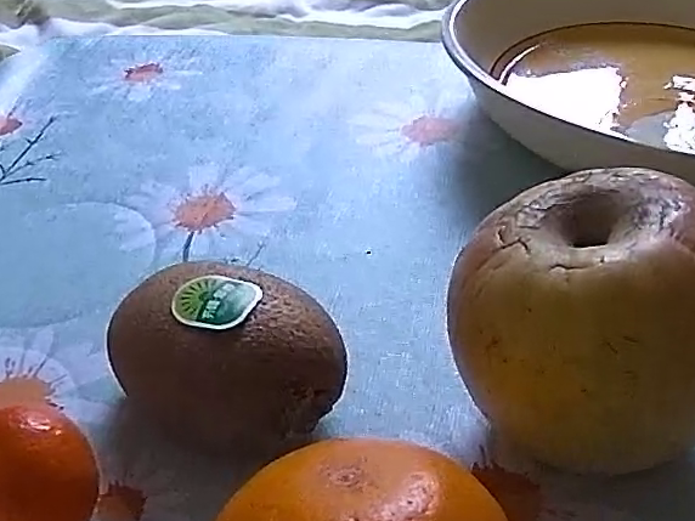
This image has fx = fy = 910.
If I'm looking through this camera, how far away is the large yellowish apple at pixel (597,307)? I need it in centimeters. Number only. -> 17.6
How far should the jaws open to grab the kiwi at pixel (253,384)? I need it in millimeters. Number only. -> 59
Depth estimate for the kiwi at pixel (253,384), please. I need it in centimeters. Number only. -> 20.6
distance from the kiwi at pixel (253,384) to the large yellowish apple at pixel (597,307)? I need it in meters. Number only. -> 0.078
